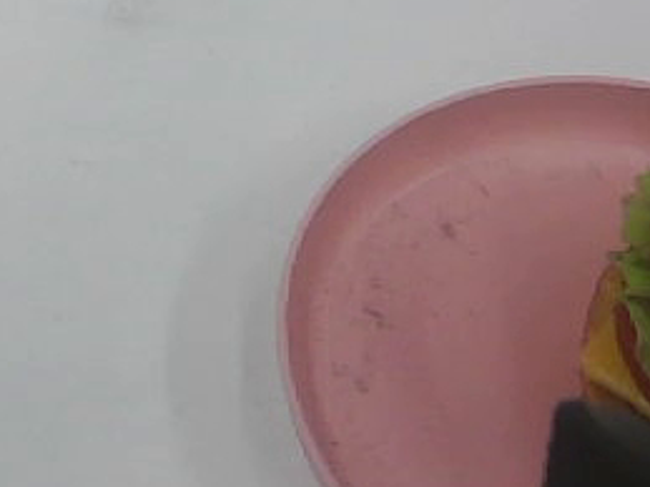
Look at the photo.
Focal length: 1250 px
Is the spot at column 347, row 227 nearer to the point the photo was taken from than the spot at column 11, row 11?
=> yes
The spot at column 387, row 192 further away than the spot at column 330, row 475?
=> yes
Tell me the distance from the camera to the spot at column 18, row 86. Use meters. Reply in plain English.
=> The camera is 0.462m from the spot at column 18, row 86.
